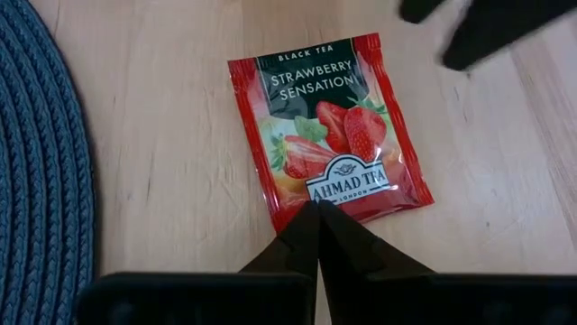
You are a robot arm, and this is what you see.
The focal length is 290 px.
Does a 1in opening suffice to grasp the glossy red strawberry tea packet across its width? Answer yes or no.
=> No.
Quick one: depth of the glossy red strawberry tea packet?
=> 3.8in.
